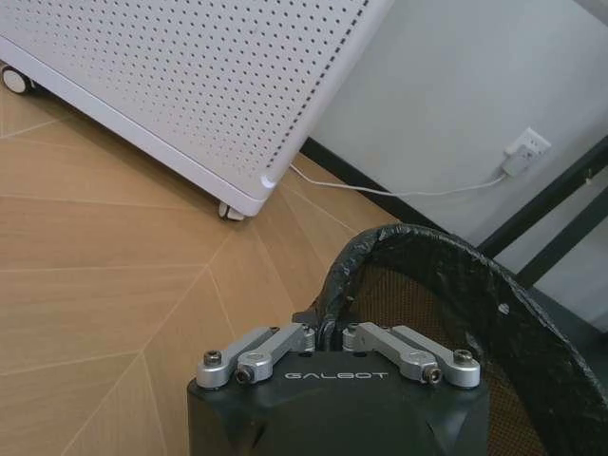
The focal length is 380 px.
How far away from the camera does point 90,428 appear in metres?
0.411

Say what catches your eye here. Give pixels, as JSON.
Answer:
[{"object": "trash bin", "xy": [457, 313]}]

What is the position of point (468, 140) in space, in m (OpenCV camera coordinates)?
(0.466, -0.265, 1.066)

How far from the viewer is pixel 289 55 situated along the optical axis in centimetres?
56.1

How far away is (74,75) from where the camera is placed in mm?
655

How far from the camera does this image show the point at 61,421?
15.85 inches

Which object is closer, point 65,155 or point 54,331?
point 54,331

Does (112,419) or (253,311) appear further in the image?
(253,311)

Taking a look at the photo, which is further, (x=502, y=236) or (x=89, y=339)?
(x=502, y=236)

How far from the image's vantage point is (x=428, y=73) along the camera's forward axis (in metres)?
1.004

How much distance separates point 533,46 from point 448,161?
1.131 feet

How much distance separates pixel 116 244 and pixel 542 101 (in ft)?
3.490

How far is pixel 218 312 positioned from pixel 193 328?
55 mm

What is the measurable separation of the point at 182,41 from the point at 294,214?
1.516 feet

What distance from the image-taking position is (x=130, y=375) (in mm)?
472

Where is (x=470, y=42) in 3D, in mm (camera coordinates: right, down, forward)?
(420, -485, 946)

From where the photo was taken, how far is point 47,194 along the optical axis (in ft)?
1.948

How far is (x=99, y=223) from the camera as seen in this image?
1.992 ft
